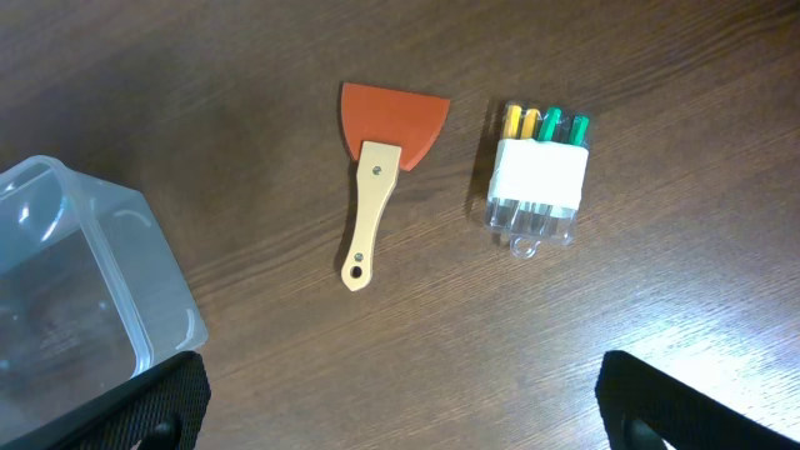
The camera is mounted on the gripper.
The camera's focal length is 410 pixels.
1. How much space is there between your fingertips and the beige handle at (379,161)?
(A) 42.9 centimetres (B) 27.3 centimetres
B
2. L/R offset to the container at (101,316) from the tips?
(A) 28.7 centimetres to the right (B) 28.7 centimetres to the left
B
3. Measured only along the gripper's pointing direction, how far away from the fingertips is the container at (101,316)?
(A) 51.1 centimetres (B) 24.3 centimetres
B
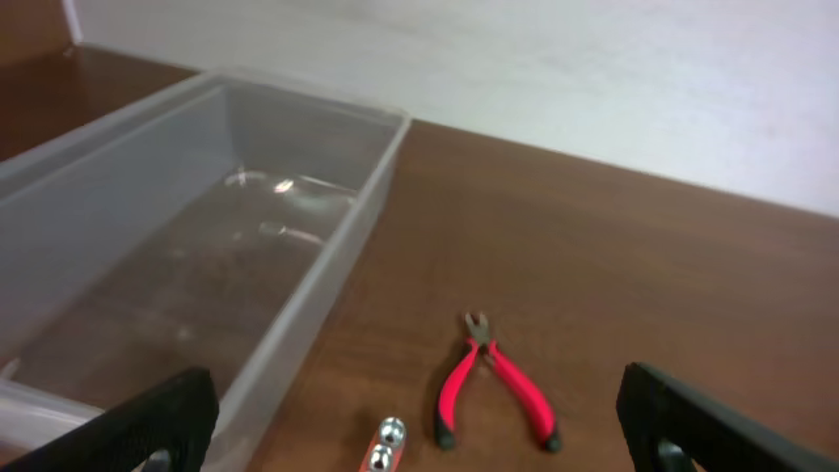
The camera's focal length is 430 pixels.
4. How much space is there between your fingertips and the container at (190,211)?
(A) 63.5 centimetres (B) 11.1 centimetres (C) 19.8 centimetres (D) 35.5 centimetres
D
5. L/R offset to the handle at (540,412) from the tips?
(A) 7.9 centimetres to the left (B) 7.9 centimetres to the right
B
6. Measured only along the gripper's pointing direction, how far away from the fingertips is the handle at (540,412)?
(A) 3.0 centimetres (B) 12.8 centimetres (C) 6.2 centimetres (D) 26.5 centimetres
B
